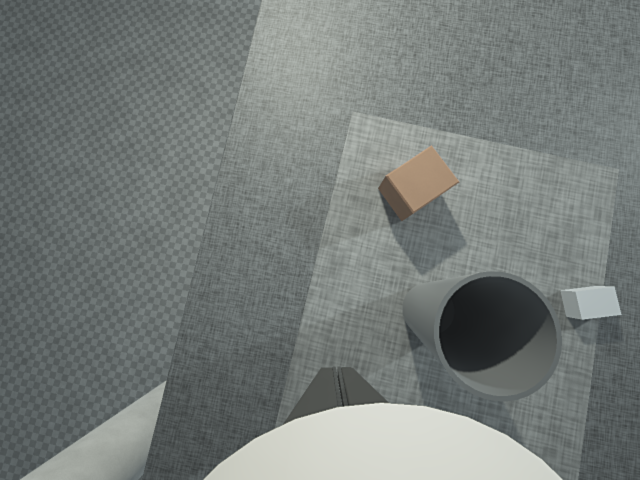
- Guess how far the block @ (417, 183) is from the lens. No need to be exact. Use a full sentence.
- The estimated depth of the block @ (417, 183) from the camera is 250 millimetres.
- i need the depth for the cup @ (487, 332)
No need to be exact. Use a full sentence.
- Along the camera's viewing axis, the cup @ (487, 332) is 222 millimetres out.
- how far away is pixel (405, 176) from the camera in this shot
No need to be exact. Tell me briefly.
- The z-distance from the camera to pixel (405, 176) is 251 millimetres.
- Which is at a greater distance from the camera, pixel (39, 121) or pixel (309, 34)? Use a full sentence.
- Given pixel (39, 121) and pixel (309, 34), the farther one from the lens is pixel (39, 121).
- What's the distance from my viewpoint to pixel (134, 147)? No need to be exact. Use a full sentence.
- The estimated depth of pixel (134, 147) from the camera is 1003 millimetres.
